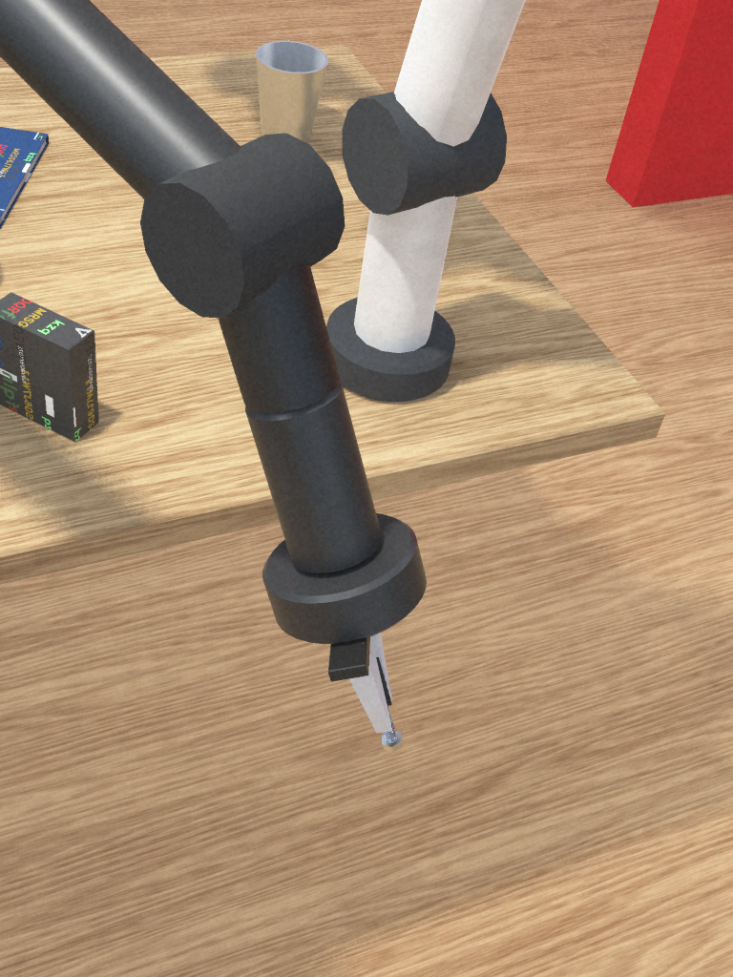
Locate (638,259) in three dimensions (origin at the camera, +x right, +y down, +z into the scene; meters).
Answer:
(0.618, -0.522, 2.673)

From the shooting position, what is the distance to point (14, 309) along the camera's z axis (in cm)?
81.3

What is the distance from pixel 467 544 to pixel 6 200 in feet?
3.62

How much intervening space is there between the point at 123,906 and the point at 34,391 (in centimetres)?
85.2

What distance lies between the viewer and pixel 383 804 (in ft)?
5.24

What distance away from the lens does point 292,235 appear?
16.84 inches

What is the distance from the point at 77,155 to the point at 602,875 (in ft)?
3.65

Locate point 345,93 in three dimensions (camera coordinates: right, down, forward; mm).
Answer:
(-24, -433, 1290)

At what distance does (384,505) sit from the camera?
2.01m

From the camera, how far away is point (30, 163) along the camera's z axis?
3.574 feet

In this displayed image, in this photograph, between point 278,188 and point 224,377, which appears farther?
point 224,377

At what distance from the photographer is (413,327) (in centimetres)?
90.2

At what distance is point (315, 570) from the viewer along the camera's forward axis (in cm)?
49.5

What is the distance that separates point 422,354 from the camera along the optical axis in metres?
0.92

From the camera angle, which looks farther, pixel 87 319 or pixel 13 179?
pixel 13 179

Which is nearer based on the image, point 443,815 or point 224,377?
point 224,377

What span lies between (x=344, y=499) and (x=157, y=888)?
1140 millimetres

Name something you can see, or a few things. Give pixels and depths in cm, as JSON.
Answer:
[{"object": "cup", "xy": [289, 90], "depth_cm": 113.6}]
